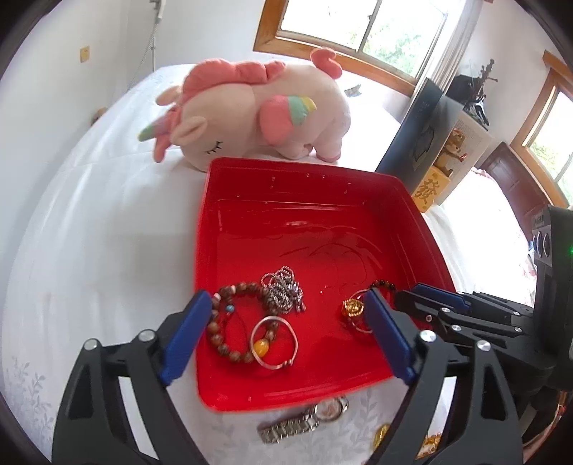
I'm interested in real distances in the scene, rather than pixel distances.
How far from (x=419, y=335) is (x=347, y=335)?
0.482 ft

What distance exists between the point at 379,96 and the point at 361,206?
185.9 centimetres

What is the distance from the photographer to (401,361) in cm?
6.6

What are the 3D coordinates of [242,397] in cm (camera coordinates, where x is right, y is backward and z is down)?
(-3.8, -14.8, 13.9)

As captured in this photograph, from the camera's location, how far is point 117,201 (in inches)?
9.09

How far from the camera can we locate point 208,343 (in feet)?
0.547

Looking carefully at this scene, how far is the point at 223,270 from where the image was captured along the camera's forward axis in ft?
0.711

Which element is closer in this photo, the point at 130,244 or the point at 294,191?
the point at 130,244

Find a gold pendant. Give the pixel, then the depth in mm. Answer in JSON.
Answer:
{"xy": [353, 309], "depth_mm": 211}

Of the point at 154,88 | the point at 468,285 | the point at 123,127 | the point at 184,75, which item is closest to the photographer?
the point at 468,285

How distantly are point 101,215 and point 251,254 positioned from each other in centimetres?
21.5

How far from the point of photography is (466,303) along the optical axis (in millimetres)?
135

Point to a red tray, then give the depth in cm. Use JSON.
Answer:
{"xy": [304, 186], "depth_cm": 27.1}

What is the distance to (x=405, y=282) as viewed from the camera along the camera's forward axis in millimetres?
256

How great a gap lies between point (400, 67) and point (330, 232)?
2155mm

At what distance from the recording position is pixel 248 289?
0.204 meters

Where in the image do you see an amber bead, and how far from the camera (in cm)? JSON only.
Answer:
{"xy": [261, 348], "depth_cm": 17.2}

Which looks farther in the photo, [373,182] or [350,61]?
[350,61]

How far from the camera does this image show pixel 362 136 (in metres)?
0.487

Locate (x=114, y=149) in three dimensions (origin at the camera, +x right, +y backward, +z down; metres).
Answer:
(-0.318, -0.288, -0.157)

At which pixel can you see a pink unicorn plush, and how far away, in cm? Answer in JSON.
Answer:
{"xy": [258, 111], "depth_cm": 23.2}

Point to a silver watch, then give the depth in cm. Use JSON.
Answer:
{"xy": [304, 420], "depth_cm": 13.7}

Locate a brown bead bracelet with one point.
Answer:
[222,329]
